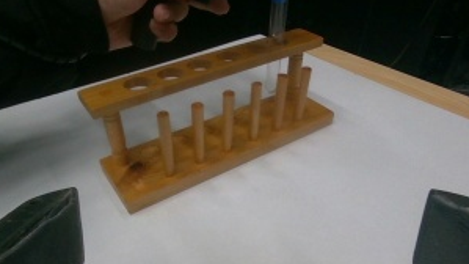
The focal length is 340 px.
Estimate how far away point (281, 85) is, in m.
0.31
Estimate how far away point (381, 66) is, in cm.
52.8
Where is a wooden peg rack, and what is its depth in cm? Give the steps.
Position in the image: (151, 170)
Edges: (111, 149), (307, 87)
Size in the image = √((307 − 111)² + (149 − 87)²) = 206 px
Actual size ≈ 19.6 cm
Depth = focal length × actual size / size in the image = 340 × 19.6 / 206 = 32.3 cm
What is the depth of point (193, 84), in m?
0.29
